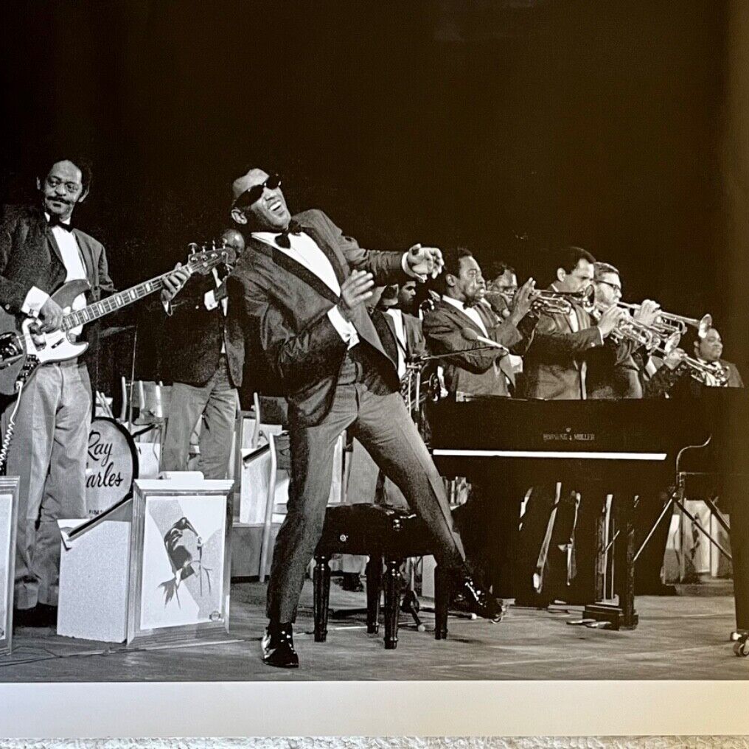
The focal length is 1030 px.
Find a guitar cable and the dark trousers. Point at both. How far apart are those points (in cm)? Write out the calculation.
Guitar cable: pixel (9, 430), depth: about 369.9 cm
Dark trousers: pixel (315, 478), depth: about 371.3 cm
Offset in the image plane: about 111.3 cm
Depth offset = 371.3 - 369.9 = 1.4 cm
Distance = sqrt(offset in the image plane^2 + depth offset^2) = sqrt(111.3^2 + 1.4^2) = 111.3 cm
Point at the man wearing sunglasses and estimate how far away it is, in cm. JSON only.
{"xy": [328, 381], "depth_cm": 372.7}
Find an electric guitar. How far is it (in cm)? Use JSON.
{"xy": [40, 346], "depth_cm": 370.3}
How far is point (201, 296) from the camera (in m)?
3.715
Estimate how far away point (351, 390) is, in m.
3.732
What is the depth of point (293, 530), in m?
3.712
